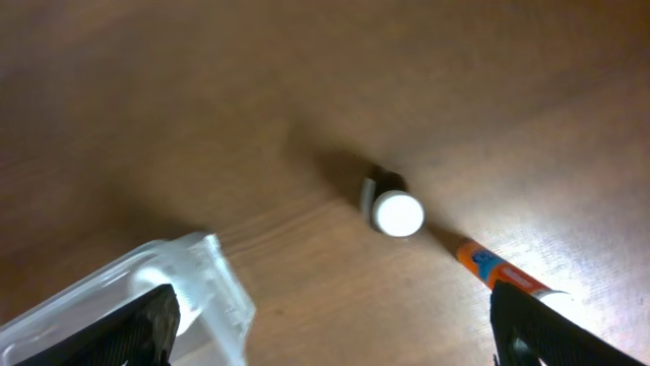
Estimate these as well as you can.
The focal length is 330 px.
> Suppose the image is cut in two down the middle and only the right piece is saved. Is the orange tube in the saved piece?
yes
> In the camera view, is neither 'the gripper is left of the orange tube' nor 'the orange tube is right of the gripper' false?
yes
